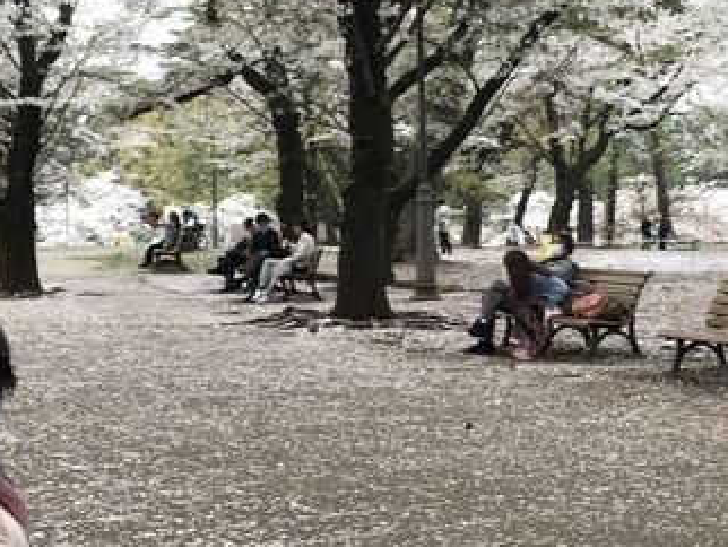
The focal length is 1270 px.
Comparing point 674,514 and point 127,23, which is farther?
point 127,23

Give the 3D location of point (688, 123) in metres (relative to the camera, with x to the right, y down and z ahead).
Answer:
(10.76, -4.97, 42.03)

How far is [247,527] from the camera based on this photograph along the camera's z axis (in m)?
5.80

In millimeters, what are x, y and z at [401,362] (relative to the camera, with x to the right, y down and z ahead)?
(350, 833, 11808)

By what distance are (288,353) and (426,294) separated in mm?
5978

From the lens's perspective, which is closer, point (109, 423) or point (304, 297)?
point (109, 423)

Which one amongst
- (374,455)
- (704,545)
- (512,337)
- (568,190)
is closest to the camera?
(704,545)

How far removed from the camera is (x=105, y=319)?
1680cm

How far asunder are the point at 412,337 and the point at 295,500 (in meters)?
7.46

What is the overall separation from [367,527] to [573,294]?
667 cm

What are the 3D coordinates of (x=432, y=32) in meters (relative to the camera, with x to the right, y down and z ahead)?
(1.22, -4.17, 22.42)

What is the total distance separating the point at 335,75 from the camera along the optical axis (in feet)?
73.9

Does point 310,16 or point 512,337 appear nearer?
point 512,337

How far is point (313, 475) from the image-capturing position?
6.91 meters

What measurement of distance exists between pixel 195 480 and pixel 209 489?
0.24 meters

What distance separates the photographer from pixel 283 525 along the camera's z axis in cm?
584

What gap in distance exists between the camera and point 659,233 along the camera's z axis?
148ft

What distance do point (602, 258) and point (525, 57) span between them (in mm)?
17744

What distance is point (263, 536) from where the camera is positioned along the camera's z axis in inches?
222

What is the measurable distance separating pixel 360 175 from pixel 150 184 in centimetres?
3522

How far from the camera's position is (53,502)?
6.36 m

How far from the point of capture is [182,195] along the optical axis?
157 feet

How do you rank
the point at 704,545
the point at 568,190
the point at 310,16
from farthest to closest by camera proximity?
the point at 568,190 > the point at 310,16 > the point at 704,545
